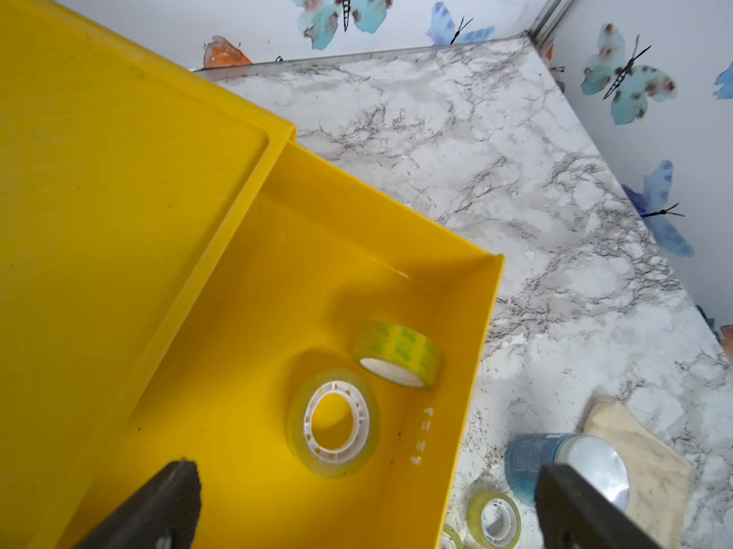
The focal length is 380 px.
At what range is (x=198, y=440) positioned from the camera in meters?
0.18

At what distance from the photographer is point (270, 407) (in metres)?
0.20

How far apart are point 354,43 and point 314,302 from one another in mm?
432

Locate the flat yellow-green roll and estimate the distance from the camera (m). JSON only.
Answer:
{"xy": [333, 421], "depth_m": 0.200}

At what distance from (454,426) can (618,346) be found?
400mm

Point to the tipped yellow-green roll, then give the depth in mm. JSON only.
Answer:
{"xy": [397, 354], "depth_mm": 187}

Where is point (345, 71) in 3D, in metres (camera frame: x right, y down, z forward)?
(-0.027, -0.248, 0.488)

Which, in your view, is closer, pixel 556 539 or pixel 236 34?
pixel 556 539

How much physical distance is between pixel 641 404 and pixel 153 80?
54.8 cm

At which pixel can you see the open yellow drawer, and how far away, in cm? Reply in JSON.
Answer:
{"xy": [475, 341], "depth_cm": 18.3}

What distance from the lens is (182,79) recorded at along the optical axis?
162 millimetres

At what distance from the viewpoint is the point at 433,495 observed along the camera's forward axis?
0.16m

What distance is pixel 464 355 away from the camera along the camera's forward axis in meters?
0.19

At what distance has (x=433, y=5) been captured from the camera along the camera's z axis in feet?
1.70

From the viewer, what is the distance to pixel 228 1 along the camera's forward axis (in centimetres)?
40.7

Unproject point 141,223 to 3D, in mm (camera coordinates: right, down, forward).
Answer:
(-84, -18, 141)

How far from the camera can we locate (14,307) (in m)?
0.12

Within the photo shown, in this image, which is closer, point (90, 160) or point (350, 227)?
point (90, 160)

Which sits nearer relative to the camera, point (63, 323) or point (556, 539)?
point (556, 539)

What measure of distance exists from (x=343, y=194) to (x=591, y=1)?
0.63 m
